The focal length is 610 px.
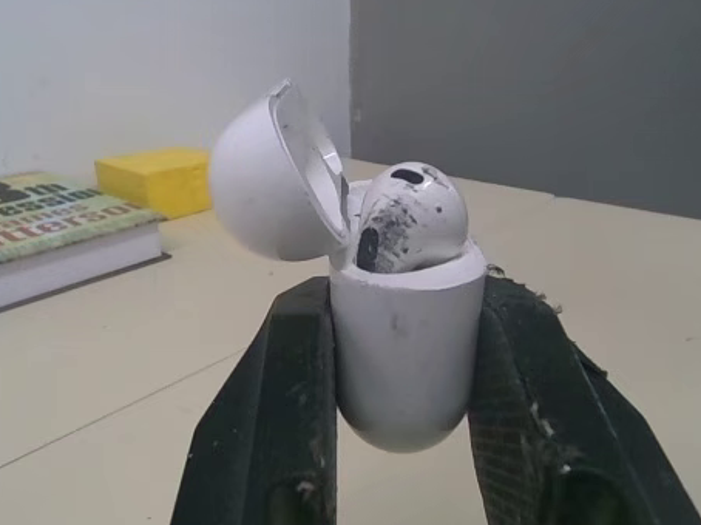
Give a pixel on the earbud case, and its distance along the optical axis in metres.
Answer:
[405,363], 0.075 metres

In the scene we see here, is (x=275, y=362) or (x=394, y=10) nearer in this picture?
(x=275, y=362)

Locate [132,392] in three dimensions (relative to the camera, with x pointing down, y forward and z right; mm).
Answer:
(64, 300, -108)

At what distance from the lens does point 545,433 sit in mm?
61

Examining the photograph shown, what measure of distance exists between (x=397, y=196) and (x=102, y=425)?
24.9 centimetres

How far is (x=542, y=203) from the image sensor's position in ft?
1.998

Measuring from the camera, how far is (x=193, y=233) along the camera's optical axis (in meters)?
0.521

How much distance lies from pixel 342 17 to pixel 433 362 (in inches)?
33.49

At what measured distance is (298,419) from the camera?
0.063 meters

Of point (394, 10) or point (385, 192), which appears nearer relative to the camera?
point (385, 192)

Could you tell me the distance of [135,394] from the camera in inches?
11.82

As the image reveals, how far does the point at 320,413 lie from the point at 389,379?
0.015m

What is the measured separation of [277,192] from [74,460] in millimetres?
233

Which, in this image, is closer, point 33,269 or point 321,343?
point 321,343

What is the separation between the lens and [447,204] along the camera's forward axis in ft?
0.244

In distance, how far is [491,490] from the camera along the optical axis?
0.247ft

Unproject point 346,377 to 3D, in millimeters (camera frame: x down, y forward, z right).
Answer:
(15, 80, 0)

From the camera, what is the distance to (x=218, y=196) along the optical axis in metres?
0.074
